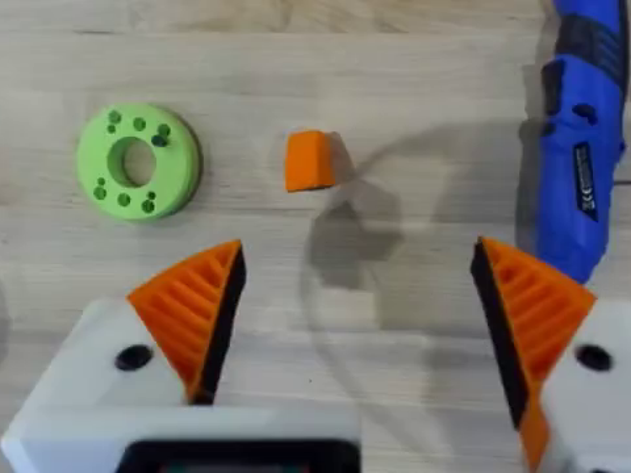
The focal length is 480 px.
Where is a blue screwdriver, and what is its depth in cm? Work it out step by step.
Position in the image: (588, 132)
Opposite edges: (541, 133), (625, 144)
Apparent size = sqrt((625 - 541)^2 + (144 - 133)^2) = 85 px
Physical size: about 5.3 cm
Depth = focal length * physical size / apparent size = 480 * 5.3 / 85 = 29.9 cm
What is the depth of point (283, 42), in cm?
35.9
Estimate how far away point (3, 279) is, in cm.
39.7
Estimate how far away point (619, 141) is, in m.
0.32
